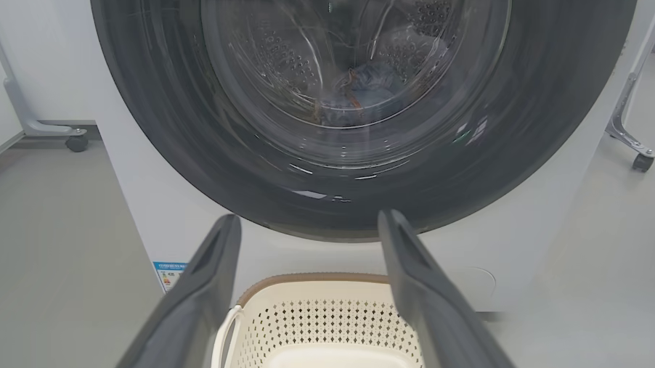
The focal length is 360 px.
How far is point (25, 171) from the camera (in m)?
0.97
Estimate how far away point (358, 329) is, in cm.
54.2
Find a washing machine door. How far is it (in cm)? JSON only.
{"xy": [142, 84], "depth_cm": 36.4}
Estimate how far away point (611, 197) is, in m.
0.89
